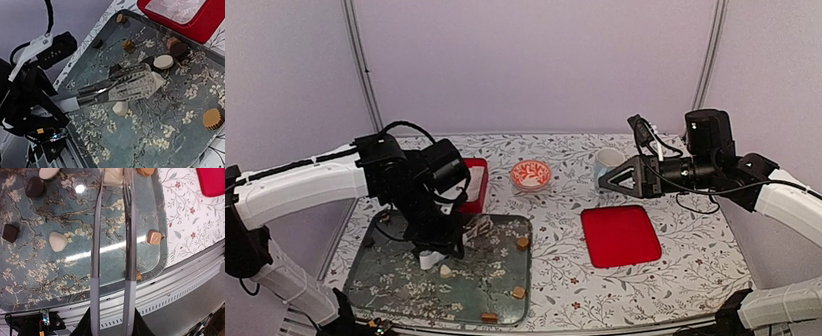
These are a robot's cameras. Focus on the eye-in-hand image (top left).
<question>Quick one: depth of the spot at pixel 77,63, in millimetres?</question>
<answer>706 mm</answer>
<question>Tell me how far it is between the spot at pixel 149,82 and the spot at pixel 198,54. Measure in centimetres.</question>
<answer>12.5 cm</answer>
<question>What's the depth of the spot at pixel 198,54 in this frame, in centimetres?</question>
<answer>44.4 cm</answer>
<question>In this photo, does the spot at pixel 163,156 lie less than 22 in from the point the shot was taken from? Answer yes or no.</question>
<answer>yes</answer>
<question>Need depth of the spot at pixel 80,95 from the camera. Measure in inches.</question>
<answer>14.6 in</answer>
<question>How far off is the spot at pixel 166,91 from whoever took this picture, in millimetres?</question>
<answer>458 mm</answer>
